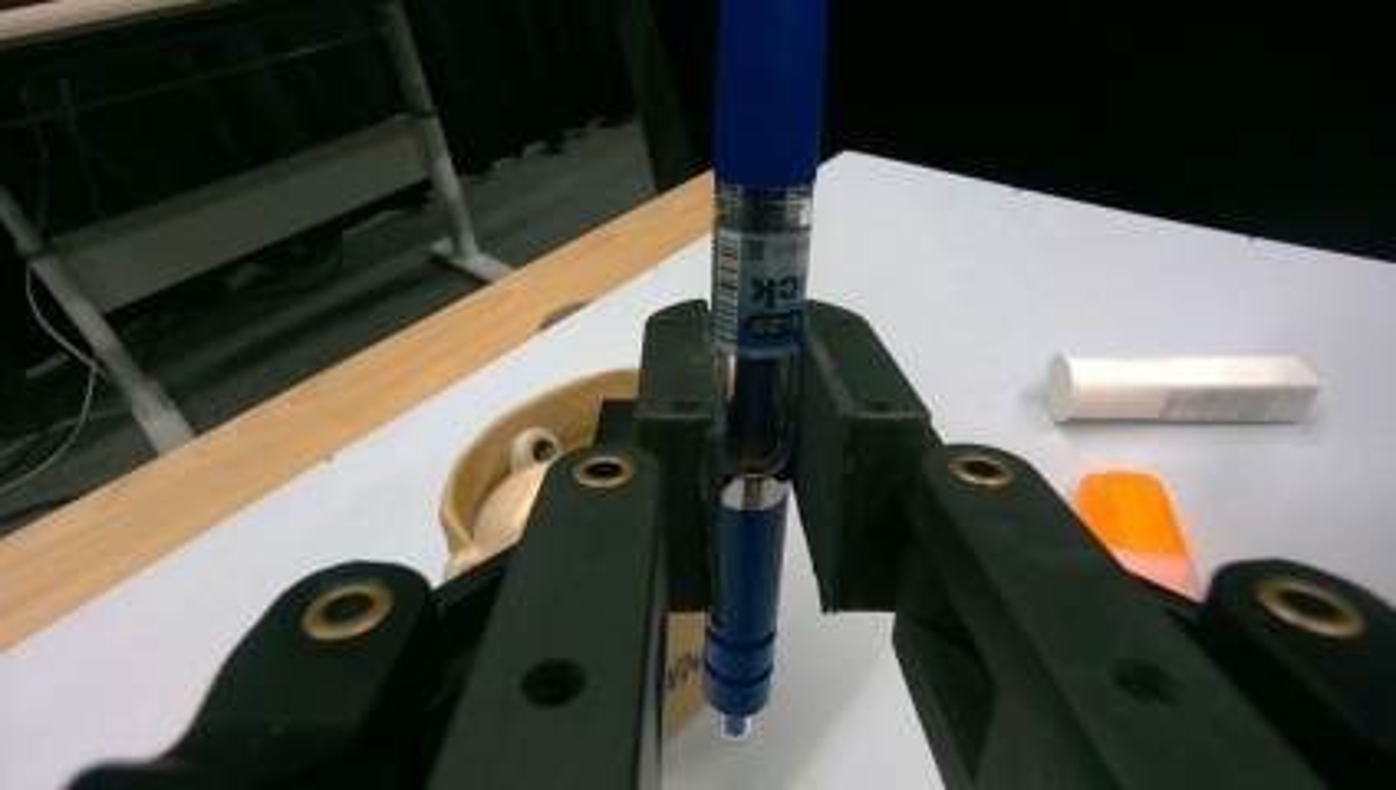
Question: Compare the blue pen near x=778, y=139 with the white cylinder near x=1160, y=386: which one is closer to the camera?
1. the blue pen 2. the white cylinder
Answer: 1.

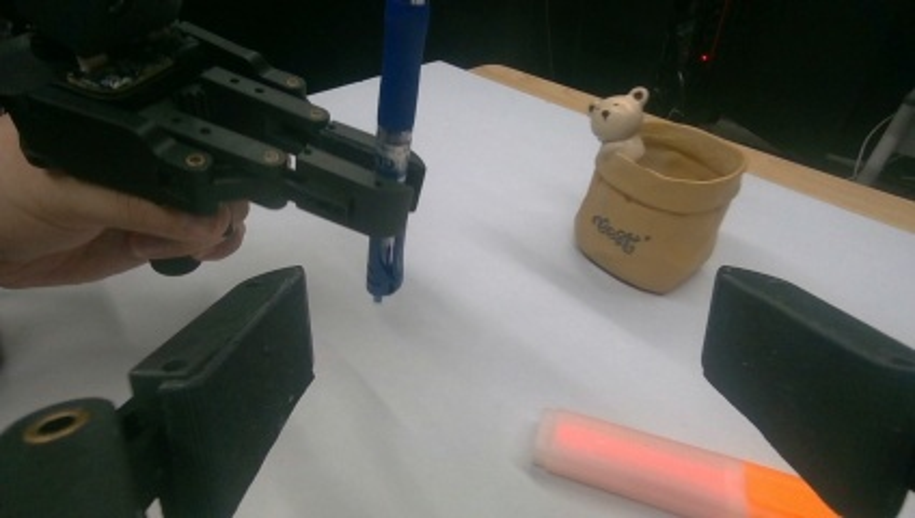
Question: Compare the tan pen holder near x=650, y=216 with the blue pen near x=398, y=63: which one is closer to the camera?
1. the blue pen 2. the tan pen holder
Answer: 1.

